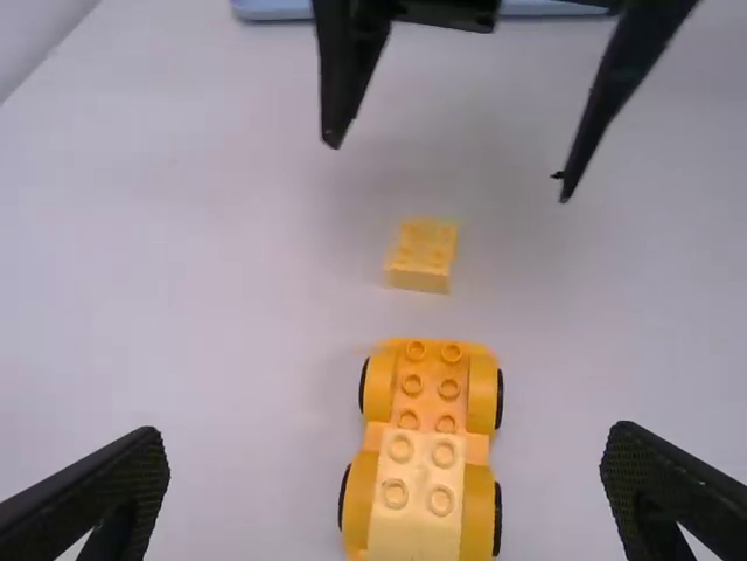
> To point the jaws dead-on at the pale yellow block @ (417,505), how much should they move horizontally and vertically in the end effector's frame? Round it. Say it as you would aloud.
right zero inches, down three inches
> What is the depth value of the pale yellow block @ (417,505)? Round it. Say it as you would aloud.
six inches
> Check whether the loose block @ (421,254) sits less than 10 inches away from the jaw tips. Reply YES or NO.
YES
